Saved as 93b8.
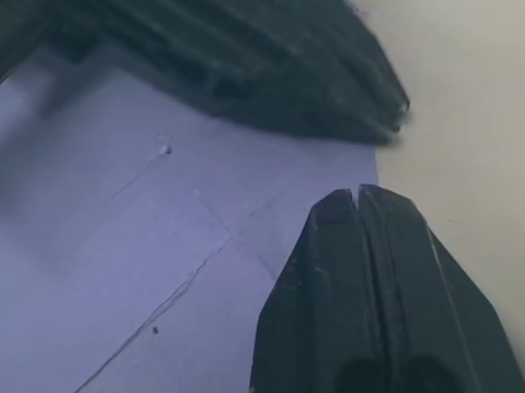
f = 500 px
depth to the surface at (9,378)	98 mm
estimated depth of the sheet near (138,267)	104 mm
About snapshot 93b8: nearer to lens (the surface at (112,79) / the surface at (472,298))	the surface at (472,298)
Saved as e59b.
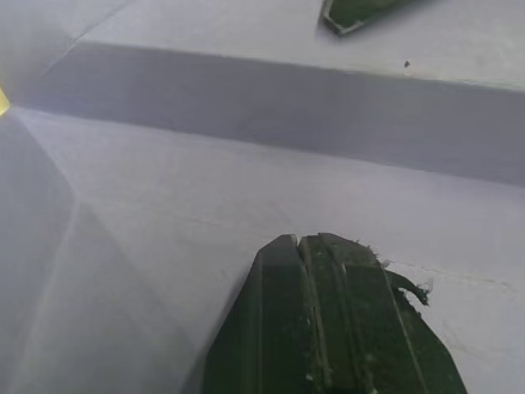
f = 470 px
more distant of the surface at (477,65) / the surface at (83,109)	the surface at (83,109)
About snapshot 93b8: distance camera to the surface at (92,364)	97 mm
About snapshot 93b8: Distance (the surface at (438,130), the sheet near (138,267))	70 mm
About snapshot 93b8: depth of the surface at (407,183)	103 mm
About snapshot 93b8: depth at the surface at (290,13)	92 mm
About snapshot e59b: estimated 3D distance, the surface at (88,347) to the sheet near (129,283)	15 mm
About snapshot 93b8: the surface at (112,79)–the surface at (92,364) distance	61 mm
